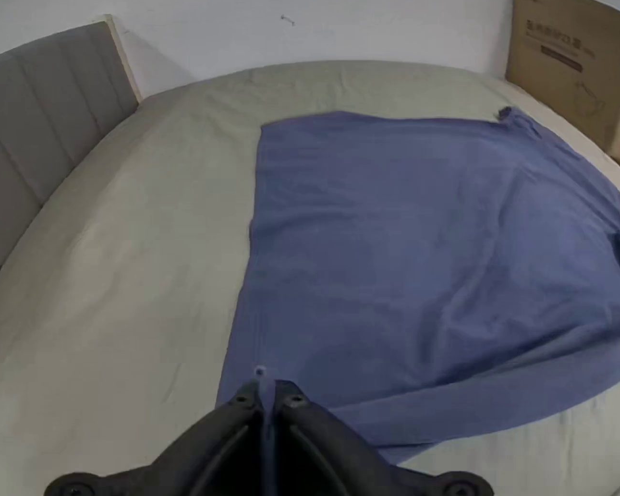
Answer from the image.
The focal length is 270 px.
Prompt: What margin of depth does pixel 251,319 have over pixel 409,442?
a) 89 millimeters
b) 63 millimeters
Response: b)

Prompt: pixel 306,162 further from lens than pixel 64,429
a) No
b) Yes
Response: b)

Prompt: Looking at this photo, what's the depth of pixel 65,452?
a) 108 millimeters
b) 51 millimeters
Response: a)

